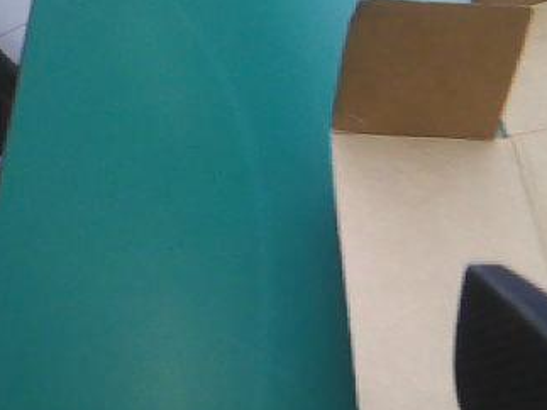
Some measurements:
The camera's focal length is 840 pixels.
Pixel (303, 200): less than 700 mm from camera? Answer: Yes
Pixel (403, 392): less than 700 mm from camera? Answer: Yes
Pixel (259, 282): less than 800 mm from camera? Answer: Yes
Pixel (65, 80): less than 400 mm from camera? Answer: No
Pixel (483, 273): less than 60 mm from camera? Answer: No
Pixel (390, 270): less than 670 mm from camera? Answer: Yes
